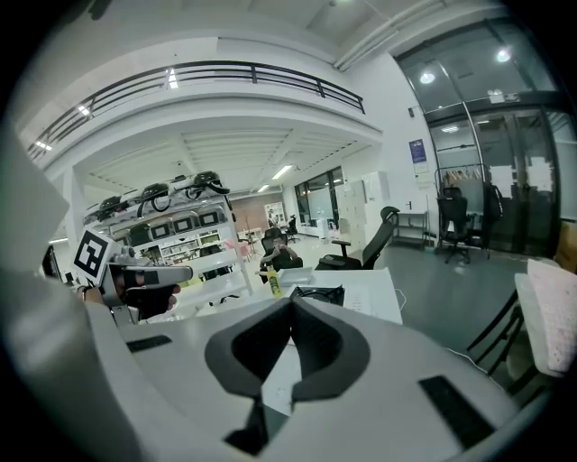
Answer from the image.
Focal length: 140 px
Give the depth of pixel 365,239 relative to the camera.
=> 10.2 feet
dist pixel 365,239 to pixel 382,278?
=> 9.3 feet
Which is more close to camera, pixel 248,197 or pixel 178,172?
=> Pixel 178,172
